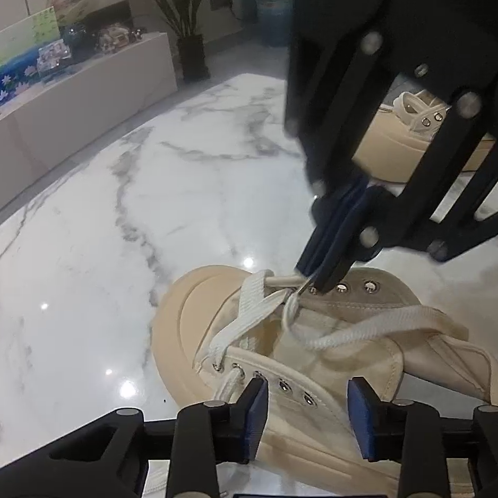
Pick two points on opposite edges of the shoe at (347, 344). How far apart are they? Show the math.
Actual span ~ 12.8 cm
Edge pixels: (262, 463), (396, 277)
Apparent span = sqrt((396 - 262)**2 + (463 - 277)**2) = 229 px
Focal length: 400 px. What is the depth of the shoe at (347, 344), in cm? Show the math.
Depth = focal length * actual span / apparent span = 400 * 12.8 / 229 = 22.4 cm
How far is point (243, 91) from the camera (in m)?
0.589
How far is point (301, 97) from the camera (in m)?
0.137
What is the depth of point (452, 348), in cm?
20.3
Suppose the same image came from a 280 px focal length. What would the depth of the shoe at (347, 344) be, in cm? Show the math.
Depth = focal length * actual span / apparent span = 280 * 12.8 / 229 = 15.7 cm
